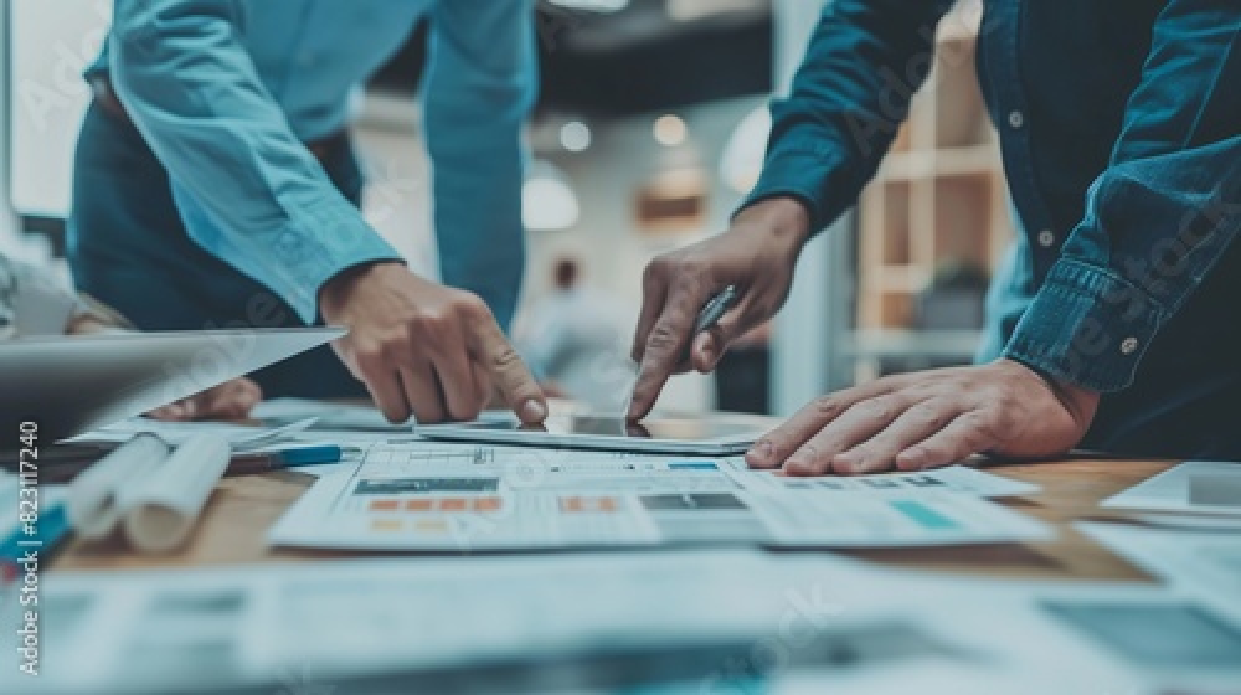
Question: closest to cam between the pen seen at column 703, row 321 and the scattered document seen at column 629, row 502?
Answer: The scattered document.

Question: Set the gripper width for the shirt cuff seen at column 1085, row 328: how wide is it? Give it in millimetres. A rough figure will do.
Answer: Roughly 92 millimetres.

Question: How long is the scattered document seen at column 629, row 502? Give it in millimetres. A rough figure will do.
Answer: Roughly 358 millimetres.

